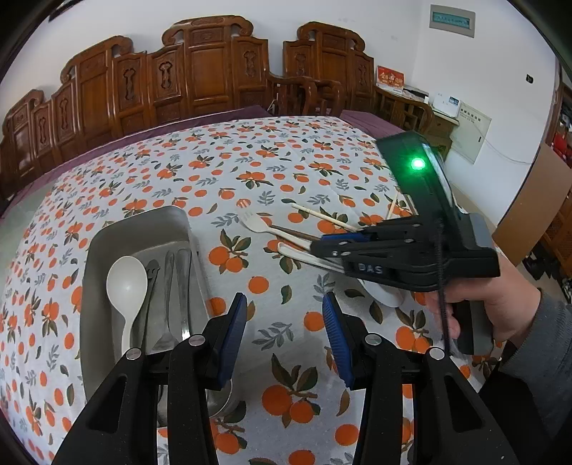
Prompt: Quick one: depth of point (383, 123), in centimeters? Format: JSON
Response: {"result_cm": 108.9}

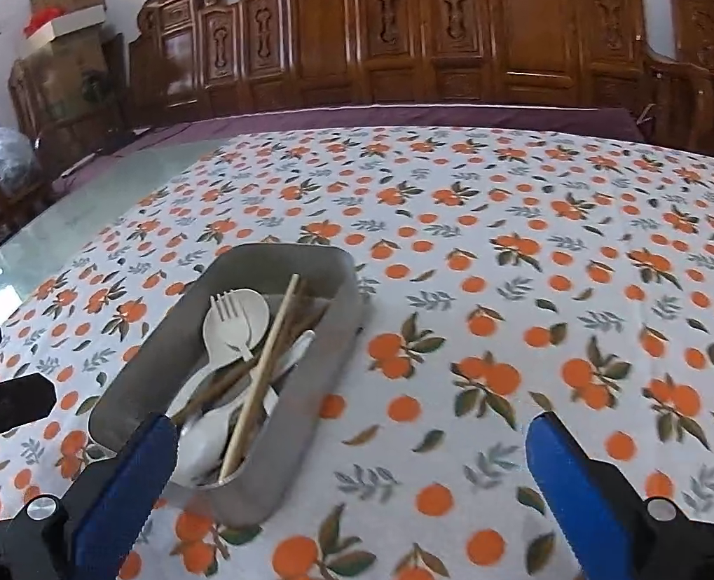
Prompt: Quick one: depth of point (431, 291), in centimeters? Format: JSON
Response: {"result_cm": 36.0}

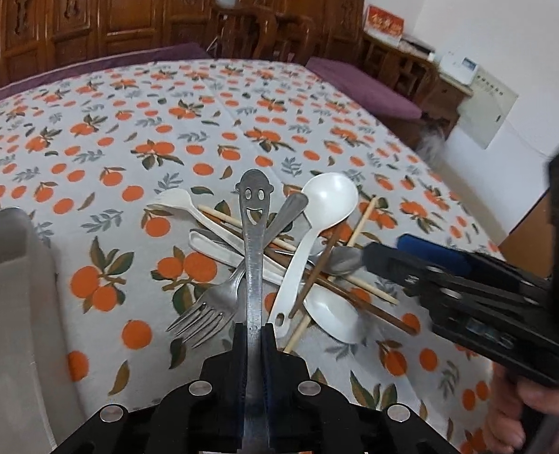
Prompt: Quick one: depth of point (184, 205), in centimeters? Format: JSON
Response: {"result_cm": 23.4}

